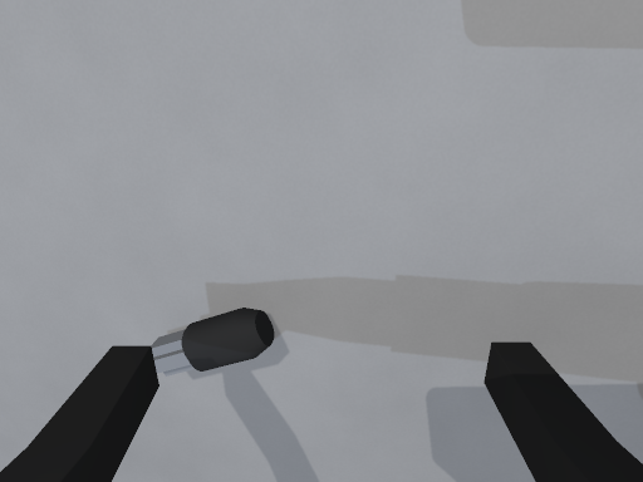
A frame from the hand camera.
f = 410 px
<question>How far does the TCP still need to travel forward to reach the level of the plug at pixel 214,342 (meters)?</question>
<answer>The plug at pixel 214,342: 0.017 m.</answer>
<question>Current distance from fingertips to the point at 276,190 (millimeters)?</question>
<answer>About 49 mm.</answer>
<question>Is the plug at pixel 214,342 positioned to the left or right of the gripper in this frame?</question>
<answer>Left, I think.</answer>
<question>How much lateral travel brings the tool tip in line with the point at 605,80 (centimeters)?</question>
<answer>It's 6.3 cm right.</answer>
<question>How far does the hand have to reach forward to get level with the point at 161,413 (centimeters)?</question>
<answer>Estimated 3.8 cm.</answer>
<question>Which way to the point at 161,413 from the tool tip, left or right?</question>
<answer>From what I can see, left.</answer>
